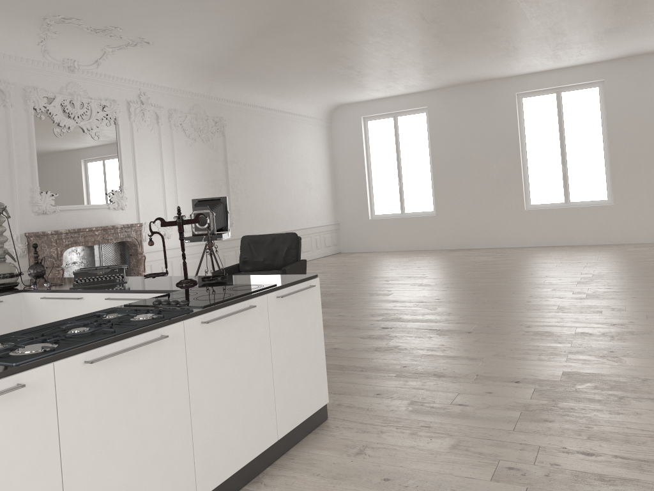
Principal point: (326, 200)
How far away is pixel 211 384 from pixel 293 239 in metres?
5.02

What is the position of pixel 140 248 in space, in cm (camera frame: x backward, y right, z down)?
(-812, -268, 69)

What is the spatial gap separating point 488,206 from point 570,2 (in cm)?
596

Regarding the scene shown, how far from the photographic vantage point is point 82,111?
795cm

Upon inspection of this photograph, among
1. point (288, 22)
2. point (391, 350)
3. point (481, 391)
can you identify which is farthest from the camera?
point (288, 22)

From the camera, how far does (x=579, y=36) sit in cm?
962

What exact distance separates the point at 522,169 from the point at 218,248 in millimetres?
6944

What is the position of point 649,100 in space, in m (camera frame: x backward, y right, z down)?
(-11.44, 6.54, -2.02)

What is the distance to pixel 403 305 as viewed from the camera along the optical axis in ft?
22.5

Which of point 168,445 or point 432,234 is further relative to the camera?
point 432,234

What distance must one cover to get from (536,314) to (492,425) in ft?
9.61

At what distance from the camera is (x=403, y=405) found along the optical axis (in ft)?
11.7

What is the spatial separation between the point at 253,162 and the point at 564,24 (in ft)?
20.4

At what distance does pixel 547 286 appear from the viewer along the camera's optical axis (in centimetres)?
742

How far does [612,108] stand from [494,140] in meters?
2.47

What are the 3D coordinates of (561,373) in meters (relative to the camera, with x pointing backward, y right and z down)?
(-3.96, 1.65, 1.21)

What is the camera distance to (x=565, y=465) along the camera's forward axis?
2.65 m

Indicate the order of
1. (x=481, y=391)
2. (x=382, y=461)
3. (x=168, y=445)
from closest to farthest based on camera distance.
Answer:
(x=168, y=445), (x=382, y=461), (x=481, y=391)

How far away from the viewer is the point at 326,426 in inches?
131

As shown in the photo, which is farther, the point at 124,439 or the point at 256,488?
the point at 256,488

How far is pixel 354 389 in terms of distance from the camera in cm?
396

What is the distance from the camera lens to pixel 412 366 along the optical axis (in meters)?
4.39
